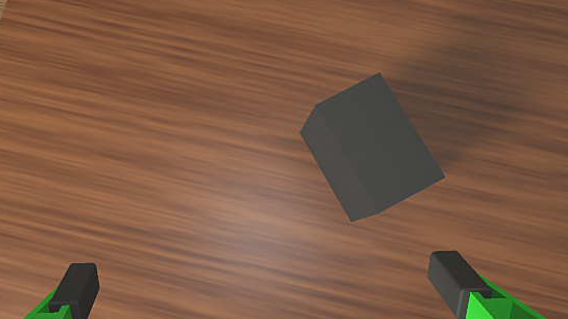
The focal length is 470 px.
[request] What's the remaining forward stroke to the block? I need it in millimeters. No need to be exact.
[reply] 107 millimeters
[request] Along the approach direction, how far must the gripper still advance to reach pixel (136, 91)? I need it in millimeters. No need to be exact.
[reply] 181 millimeters
[request] In this image, is pixel (509, 6) less than 630 millimeters from the tips of the fingers?
[reply] yes
[request] The block, relative to the gripper: left side or right side?
[reply] right
[request] What is the lateral distance, with direction, from the gripper tips to pixel (136, 91)? I need it in millimeters. No need to be exact.
[reply] 68 millimeters to the left
